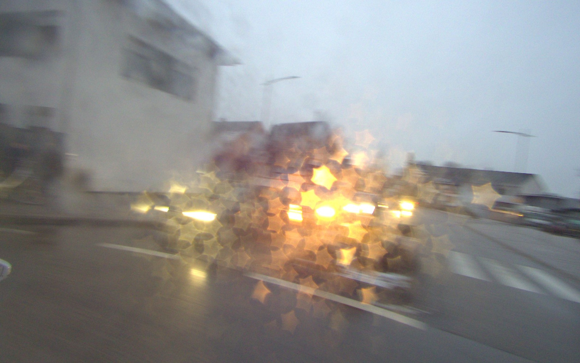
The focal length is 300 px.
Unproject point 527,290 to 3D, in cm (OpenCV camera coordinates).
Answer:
(502, 206, 632)

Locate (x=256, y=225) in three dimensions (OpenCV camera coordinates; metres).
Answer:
(-0.88, 0.86, 7.47)

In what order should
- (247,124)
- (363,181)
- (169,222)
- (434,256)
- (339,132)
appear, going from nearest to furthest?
(169,222)
(434,256)
(339,132)
(247,124)
(363,181)

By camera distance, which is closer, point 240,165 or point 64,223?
point 64,223

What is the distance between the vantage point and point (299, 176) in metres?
31.3

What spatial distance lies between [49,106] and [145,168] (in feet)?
12.9

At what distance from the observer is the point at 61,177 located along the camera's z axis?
9294 mm

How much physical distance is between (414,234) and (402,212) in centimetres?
154

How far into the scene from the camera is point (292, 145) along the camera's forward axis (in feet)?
114

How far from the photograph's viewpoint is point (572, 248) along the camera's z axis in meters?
16.3

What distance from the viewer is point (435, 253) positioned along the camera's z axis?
926 centimetres

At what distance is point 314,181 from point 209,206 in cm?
2613

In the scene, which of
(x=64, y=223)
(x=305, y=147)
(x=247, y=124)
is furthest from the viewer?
(x=247, y=124)

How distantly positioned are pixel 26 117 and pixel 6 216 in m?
6.87

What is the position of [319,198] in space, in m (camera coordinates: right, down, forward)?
(1.07, 0.34, 11.39)

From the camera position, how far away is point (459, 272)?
709 cm

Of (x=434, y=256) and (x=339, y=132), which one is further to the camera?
(x=339, y=132)

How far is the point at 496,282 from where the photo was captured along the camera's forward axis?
22.0 feet

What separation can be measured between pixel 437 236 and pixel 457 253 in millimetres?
4614

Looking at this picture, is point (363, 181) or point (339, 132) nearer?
point (339, 132)

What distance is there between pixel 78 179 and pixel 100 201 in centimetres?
113

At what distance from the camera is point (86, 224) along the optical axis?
7.23 m

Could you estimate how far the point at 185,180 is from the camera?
15513 mm
